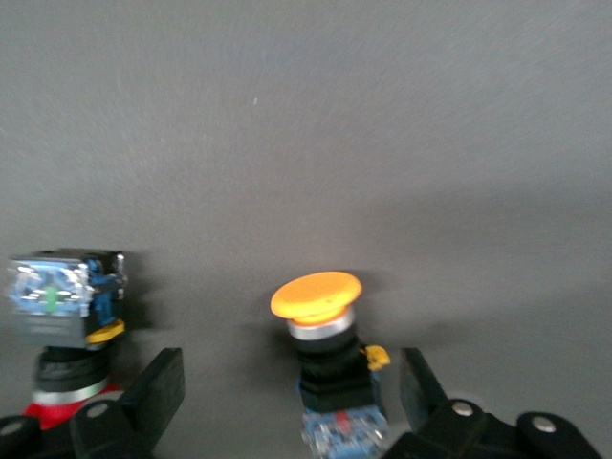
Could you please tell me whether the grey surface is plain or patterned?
Mostly plain
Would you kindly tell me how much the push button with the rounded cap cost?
I'm sorry, but I can't tell its price from a photo.
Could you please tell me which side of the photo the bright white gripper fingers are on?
The gripper fingers are actually black, and they appear at both the lower left and lower right.
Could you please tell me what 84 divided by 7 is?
84 divided by 7 is 12.
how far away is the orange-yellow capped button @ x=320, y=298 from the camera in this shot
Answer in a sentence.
Its depth is about 6.0 in.
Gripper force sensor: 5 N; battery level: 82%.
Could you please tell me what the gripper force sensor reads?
The gripper force sensor reads 5 N.
